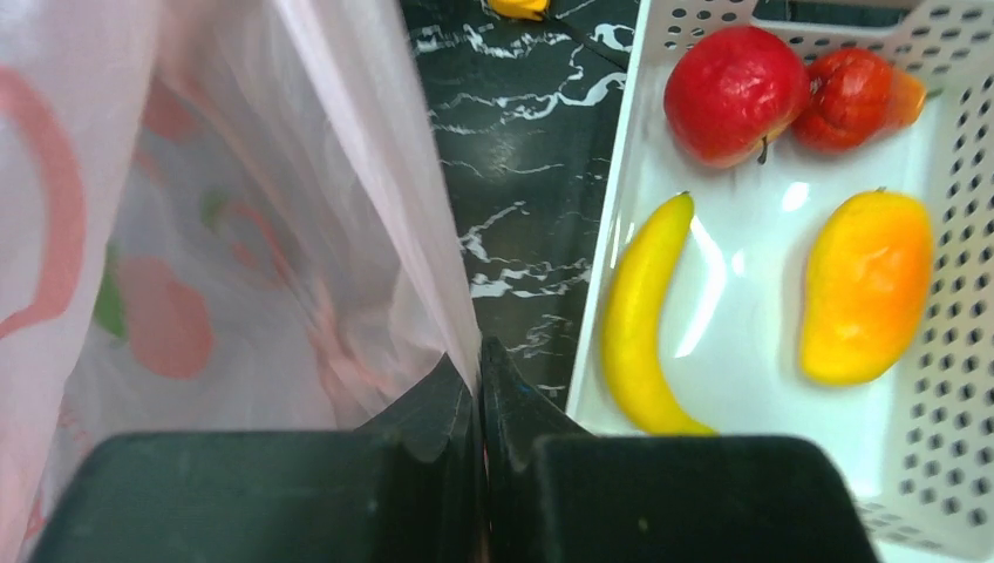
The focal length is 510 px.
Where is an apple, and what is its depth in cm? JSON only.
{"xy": [736, 94], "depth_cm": 28.4}
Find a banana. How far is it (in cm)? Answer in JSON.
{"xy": [644, 272], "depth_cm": 31.6}
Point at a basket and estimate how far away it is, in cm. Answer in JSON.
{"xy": [901, 428], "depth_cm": 29.3}
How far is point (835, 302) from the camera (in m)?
0.289
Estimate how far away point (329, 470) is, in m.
0.032
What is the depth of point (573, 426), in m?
0.082
